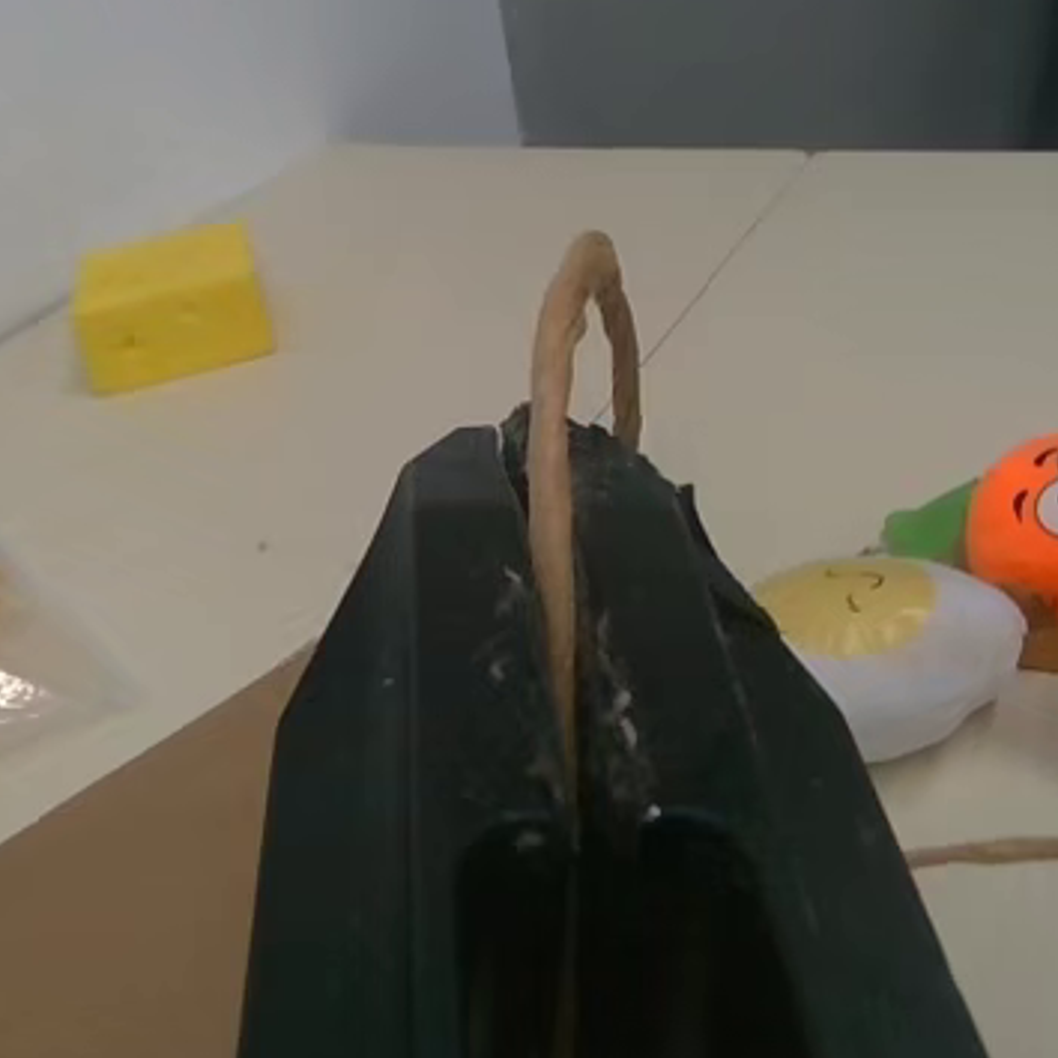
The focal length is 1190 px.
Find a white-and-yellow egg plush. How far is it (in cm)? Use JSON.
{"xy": [910, 644], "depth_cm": 29.5}
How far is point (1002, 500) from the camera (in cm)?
34.8
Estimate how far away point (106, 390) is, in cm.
61.3
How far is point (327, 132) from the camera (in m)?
0.931
